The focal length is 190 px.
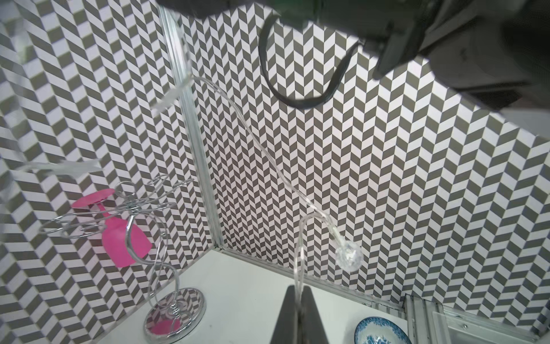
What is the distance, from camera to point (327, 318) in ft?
1.65

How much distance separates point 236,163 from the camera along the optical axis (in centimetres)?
65.6

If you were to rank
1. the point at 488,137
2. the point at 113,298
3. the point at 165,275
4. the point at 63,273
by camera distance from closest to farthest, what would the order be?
the point at 488,137 → the point at 63,273 → the point at 113,298 → the point at 165,275

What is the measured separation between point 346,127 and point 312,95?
0.11 m

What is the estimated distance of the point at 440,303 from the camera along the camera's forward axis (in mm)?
523

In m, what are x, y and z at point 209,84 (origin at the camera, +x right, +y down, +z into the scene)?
(-0.249, -0.286, 0.597)

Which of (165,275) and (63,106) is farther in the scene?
(165,275)

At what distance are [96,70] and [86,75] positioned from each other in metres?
0.02

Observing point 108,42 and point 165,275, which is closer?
point 108,42

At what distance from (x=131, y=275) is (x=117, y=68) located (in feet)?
1.67

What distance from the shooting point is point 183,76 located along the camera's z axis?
23.89 inches

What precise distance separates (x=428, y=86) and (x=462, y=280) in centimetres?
44.8

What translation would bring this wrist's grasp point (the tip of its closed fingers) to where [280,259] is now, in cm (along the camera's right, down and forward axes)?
(-3.5, 21.4, 61.6)

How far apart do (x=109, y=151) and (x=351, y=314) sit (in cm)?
72.7

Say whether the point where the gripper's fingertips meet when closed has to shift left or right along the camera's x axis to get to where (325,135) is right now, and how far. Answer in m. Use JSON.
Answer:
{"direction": "right", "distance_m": 0.093}

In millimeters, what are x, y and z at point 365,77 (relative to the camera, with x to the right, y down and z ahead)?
(164, -215, 418)

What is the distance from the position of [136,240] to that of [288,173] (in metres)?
0.43

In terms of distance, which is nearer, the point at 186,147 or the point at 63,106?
the point at 63,106

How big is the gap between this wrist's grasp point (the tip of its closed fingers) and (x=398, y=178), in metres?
0.44

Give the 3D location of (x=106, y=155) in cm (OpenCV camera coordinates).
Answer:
(-44.5, -6.1, 46.5)

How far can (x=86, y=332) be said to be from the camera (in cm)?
46.7

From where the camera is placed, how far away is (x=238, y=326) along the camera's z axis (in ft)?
1.61

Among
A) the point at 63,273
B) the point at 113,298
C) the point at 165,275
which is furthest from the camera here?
the point at 165,275

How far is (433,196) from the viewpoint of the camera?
0.44 meters

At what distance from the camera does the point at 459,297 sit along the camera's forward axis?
0.50 metres

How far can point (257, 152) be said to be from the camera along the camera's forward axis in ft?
1.99

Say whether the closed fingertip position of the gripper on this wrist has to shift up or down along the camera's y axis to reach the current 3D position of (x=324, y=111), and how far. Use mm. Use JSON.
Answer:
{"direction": "up", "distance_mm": 216}
